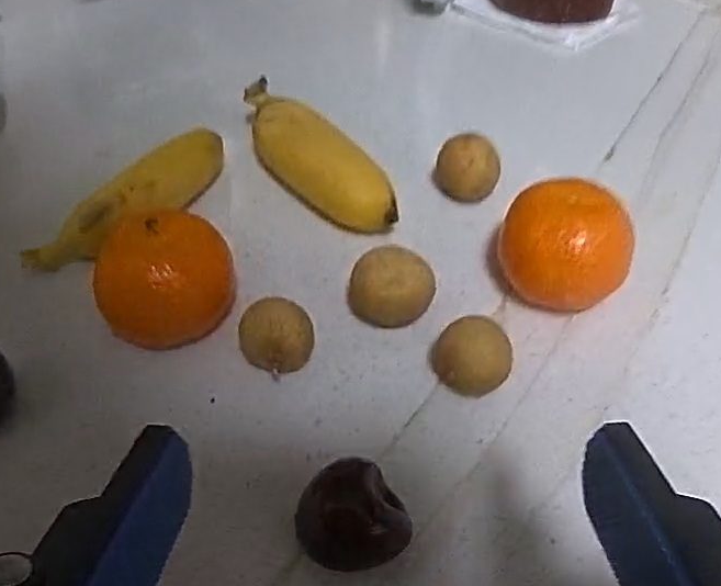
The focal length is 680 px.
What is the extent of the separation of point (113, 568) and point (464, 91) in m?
0.307

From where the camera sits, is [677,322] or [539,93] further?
[539,93]

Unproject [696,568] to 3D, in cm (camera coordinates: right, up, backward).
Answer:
(4.2, -3.6, -7.3)

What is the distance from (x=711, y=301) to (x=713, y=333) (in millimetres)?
16

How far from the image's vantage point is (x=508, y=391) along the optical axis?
8.03 inches

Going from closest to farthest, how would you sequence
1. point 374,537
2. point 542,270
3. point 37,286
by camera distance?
point 374,537 < point 542,270 < point 37,286

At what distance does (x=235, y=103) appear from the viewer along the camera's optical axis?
34.2cm

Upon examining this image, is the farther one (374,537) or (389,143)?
(389,143)

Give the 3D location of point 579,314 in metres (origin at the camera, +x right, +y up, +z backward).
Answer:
(0.075, -0.008, -0.224)

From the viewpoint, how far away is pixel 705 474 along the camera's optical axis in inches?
6.91

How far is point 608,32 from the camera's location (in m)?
0.391

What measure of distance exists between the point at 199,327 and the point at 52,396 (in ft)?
0.189

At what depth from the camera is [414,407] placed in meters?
0.202

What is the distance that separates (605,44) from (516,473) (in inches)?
11.97

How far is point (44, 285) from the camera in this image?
0.249m

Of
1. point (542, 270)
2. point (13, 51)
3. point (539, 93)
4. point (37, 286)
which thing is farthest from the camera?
point (13, 51)

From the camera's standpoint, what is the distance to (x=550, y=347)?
0.215m

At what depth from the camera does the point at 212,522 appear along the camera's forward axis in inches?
6.99

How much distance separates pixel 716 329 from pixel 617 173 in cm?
9.5

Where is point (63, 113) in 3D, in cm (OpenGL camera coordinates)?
(-17.1, 10.0, -35.2)

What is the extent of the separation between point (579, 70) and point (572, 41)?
33 millimetres

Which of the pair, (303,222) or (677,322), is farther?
(303,222)

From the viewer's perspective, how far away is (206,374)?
8.46 inches
